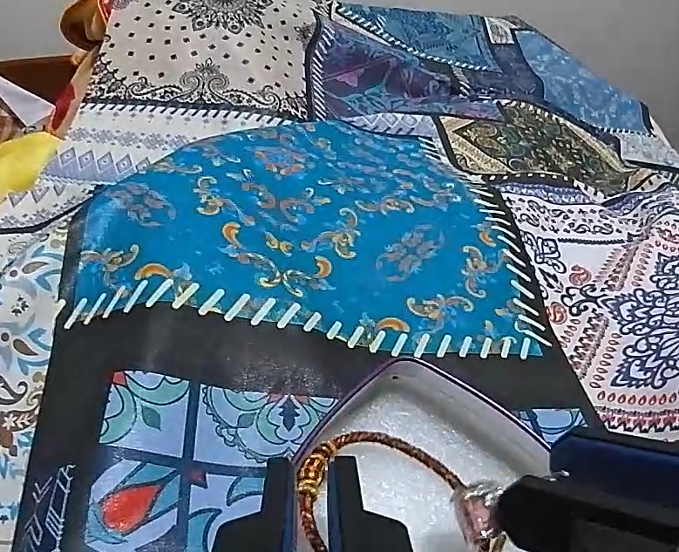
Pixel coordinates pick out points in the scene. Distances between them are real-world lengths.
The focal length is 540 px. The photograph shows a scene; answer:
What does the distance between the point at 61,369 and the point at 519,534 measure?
16.7 centimetres

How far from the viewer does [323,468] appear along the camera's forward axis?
133 millimetres

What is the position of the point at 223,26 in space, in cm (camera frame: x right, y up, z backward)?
(-11.5, 25.9, -50.0)

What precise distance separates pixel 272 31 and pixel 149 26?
132 mm

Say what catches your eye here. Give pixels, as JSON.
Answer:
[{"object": "red braided cord bracelet", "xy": [393, 450]}]

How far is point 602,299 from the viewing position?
0.262 m

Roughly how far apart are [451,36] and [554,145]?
37.3cm

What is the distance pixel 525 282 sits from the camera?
0.267 meters

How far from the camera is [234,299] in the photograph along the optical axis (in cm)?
20.4

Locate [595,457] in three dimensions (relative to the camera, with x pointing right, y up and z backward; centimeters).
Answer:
(6.5, -4.4, -11.8)

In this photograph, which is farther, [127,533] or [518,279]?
[518,279]

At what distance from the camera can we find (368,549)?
84 millimetres

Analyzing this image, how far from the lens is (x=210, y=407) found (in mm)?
173

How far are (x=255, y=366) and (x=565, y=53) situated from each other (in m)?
0.801

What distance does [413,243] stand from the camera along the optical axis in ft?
0.875

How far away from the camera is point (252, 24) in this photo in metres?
0.517

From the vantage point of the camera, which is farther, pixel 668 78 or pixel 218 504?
pixel 668 78

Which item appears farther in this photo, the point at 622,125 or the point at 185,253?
the point at 622,125
